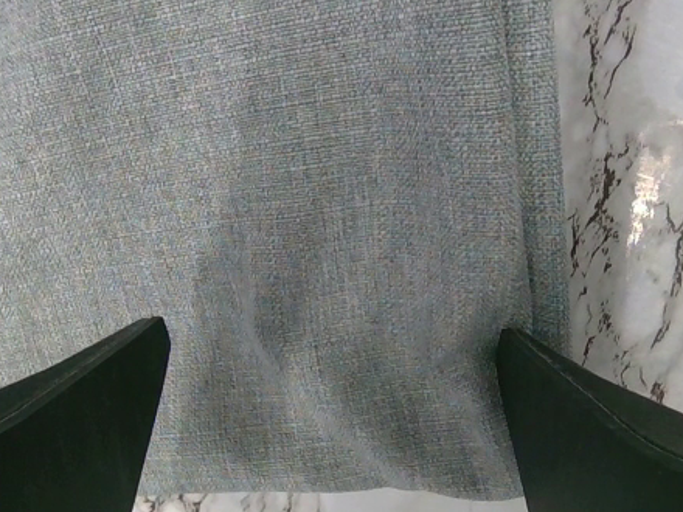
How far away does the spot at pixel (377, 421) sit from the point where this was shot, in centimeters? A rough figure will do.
15cm

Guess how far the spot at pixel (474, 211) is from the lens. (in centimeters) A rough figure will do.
13cm

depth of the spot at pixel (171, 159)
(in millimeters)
152mm

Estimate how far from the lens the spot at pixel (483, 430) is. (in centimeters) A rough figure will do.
15cm

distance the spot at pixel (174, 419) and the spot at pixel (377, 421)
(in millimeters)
61mm

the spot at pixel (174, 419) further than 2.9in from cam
yes

